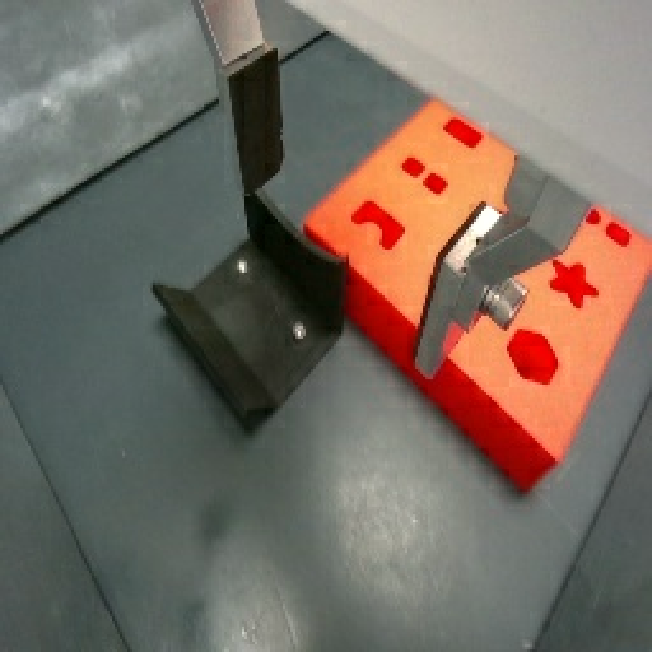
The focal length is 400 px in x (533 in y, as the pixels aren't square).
Q1. What is the true 3D distance from the fixture at x=250, y=319 to pixel x=113, y=615? Reply in plain English.
A1. Just about 18.7 cm.

Q2. how far apart pixel x=538, y=622 and pixel x=383, y=205
Reply in plain English.
A2. Approximately 25.7 cm.

Q3. Pixel x=421, y=403 and pixel x=98, y=462: distance? Reply in plain English.
A3. It's about 25.2 cm.

Q4. What distance is there between pixel x=255, y=426 and pixel x=648, y=373? Reply in plain English.
A4. The distance is about 33.1 cm.

Q5. Of the two, the fixture at x=250, y=319 and pixel x=113, y=615, which is closest to the camera? Reply in plain English.
A5. That would be pixel x=113, y=615.

Q6. Depth reading at pixel x=648, y=373? Reply in plain English.
A6. That's 33.5 cm.

Q7. Pixel x=538, y=622 is how far from the camera? Reply in plain English.
A7. Depth: 25.4 cm.

